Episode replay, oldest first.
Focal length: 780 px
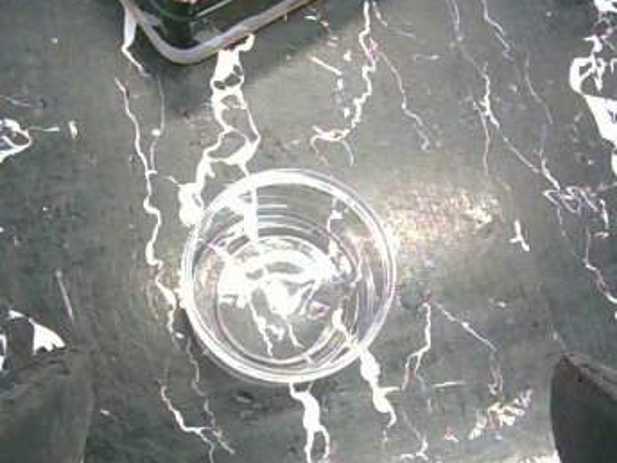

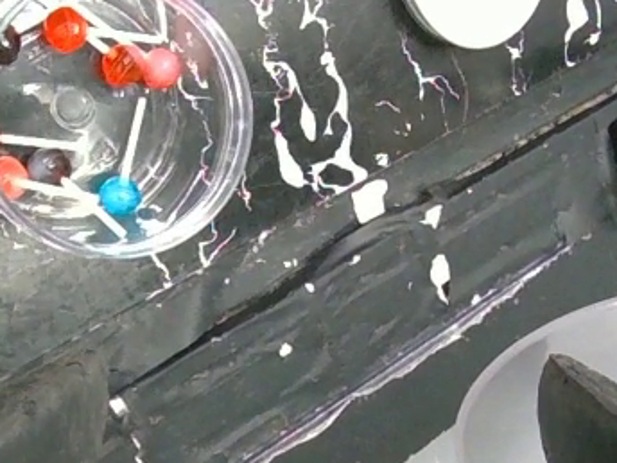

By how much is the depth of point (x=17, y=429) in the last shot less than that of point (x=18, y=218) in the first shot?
9.4 inches
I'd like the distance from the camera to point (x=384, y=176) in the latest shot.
14.3 inches
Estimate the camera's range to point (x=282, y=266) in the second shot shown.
13.6 inches
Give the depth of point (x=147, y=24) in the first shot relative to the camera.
14.4 inches
